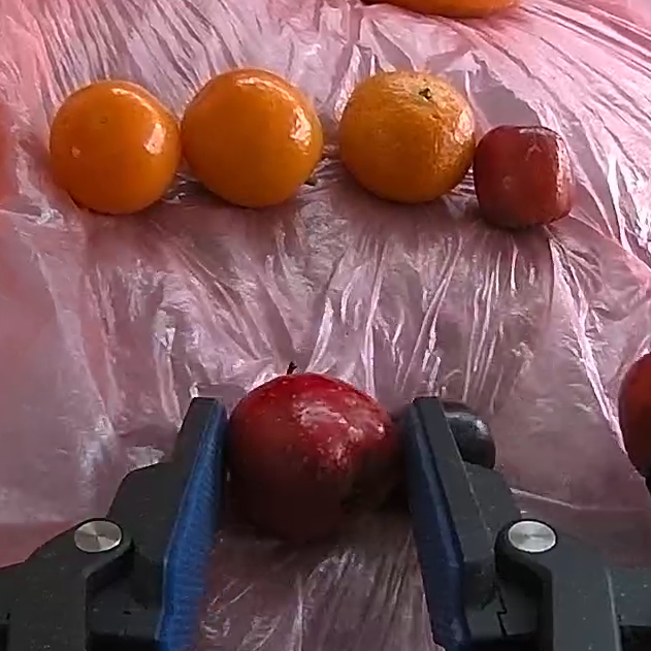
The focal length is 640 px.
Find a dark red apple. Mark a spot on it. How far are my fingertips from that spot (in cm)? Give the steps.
Where the fingertips would meet: pixel (307, 420), depth ≈ 13.1 cm
Dark red apple: pixel (310, 463), depth ≈ 10.6 cm
Forward = object depth - fingertip depth = 10.6 - 13.1 = -2.5 cm
Right of the fingertips ≈ 0.0 cm
Down from the fingertips ≈ 0.1 cm
Total distance = √(forward² + right² + down²) = √((-2.5)² + 0.0² + 0.1²) = 2.5 cm
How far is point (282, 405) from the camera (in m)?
0.113
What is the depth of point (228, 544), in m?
0.109
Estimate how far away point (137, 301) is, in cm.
13.9
